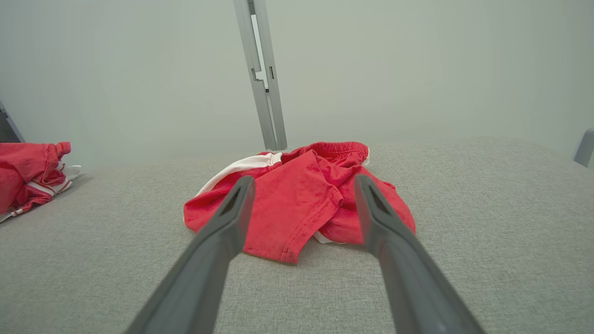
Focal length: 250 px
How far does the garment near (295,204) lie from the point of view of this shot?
Roughly 25.9 centimeters.
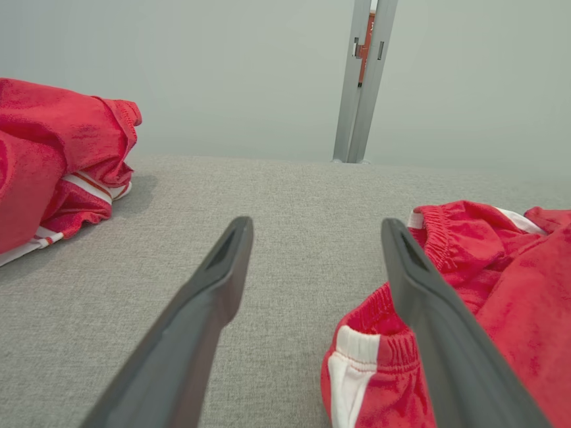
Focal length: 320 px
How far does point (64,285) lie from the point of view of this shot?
Roughly 23.6 centimeters.
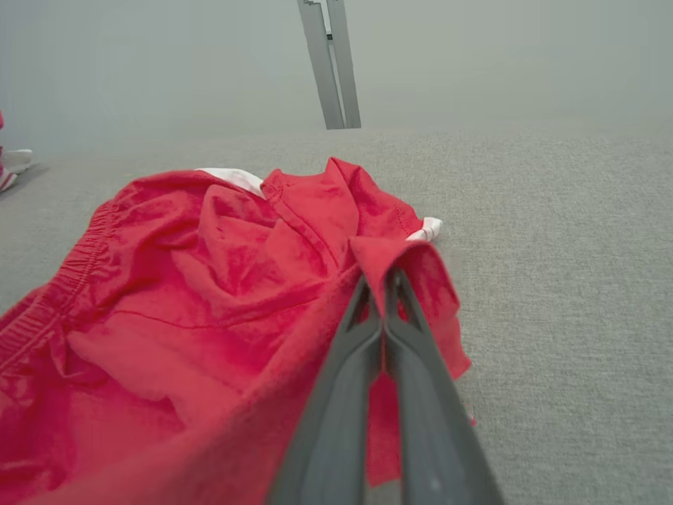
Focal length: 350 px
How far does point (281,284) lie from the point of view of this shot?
Roughly 18.6 centimeters.
